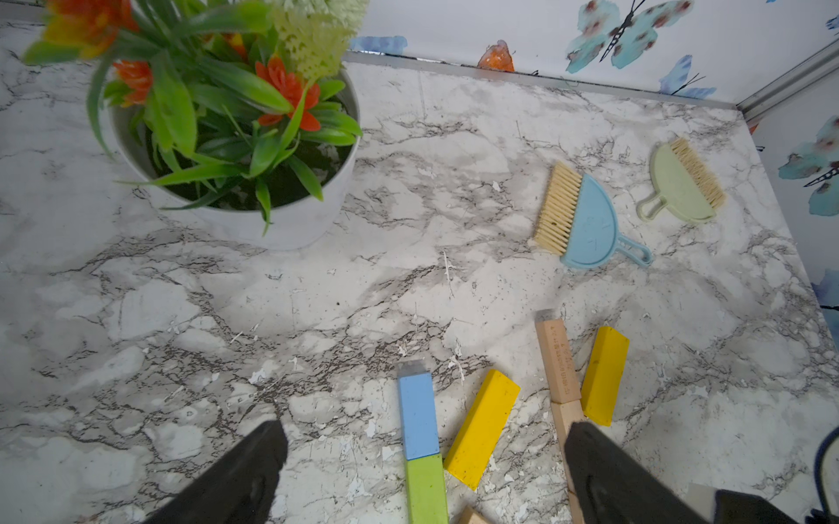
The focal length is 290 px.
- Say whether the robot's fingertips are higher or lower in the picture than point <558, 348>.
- Lower.
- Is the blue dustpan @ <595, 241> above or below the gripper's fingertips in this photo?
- Above.
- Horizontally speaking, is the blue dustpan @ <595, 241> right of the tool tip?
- Yes.
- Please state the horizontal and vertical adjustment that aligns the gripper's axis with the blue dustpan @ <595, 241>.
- 20.8 cm to the right, 4.6 cm down.
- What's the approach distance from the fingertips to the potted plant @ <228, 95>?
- Around 6.5 cm.
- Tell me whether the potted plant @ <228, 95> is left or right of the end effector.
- Left.
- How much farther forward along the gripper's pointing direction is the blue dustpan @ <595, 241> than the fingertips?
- Around 26.8 cm.
